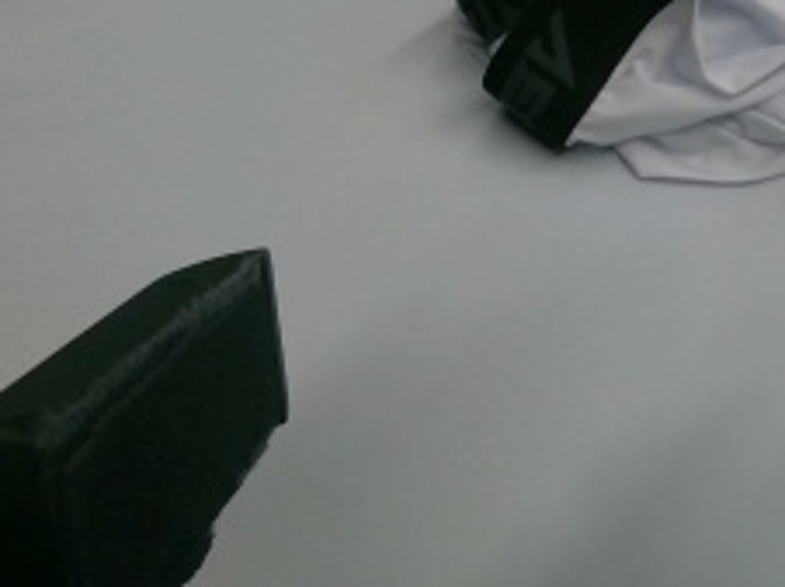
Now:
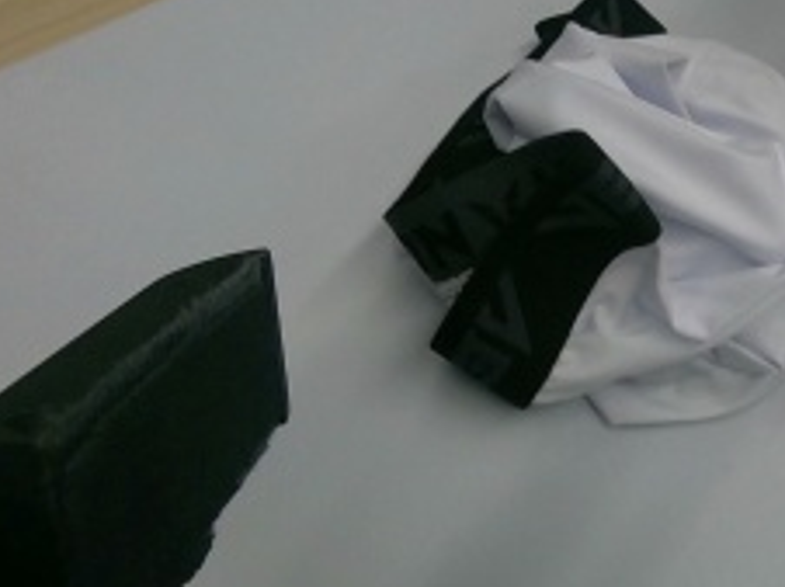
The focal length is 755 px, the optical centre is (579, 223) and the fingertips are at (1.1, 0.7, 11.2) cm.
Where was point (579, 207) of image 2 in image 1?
out of view
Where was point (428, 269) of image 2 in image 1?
[485, 28]
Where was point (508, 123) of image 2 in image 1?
out of view
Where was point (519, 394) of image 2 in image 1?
[558, 132]
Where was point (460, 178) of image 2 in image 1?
out of view
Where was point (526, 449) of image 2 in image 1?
[559, 187]
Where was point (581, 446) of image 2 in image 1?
[611, 190]
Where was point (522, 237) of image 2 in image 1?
out of view
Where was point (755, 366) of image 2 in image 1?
[779, 135]
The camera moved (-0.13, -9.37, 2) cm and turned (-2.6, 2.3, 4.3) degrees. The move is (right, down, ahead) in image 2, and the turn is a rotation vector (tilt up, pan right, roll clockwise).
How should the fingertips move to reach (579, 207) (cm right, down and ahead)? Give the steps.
In image 1: out of view, so can't triangulate
Depth ≈ 21.6 cm
Right of the camera = (x − centre x) × depth / focal length = (579 − 579) × 21.6 / 755 = 0.0 cm
Down from the camera = (y − centre y) × depth / focal length = (207 − 223) × 21.6 / 755 = -0.5 cm
From the fingertips = (right, down, depth) − fingertips = (0.0, -0.5, 21.6) − (1.1, 0.7, 11.2) = (-1.1, -1.2, 10.4) cm
Between the fingers? no
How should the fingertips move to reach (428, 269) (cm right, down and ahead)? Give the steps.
In image 1: (485, 28)
Lens distortion: small
Without the rotation = (485, 28) rotated by (2.6, -2.3, -4.3) degrees = (437, -1)
Parallax in y = -1 − 269 = -270 px
Pixels from centre = -1 − 223 = -224 px
Depth = (focal length × move down − pixels from centre × move ahead) / parallax = (755 × (-9.37) − (-224) × 2) / (-270) = (-7074.35 − (-448)) / (-270) = -6626.35 / (-270) = 24.5 cm
Right of the camera = (x − centre x) × depth / focal length = (428 − 579) × 24.5 / 755 = -4.9 cm
Down from the camera = (y − centre y) × depth / focal length = (269 − 223) × 24.5 / 755 = 1.5 cm
From the fingertips = (right, down, depth) − fingertips = (-4.9, 1.5, 24.5) − (1.1, 0.7, 11.2) = (-6.0, 0.8, 13.3) cm
Between the fingers? no
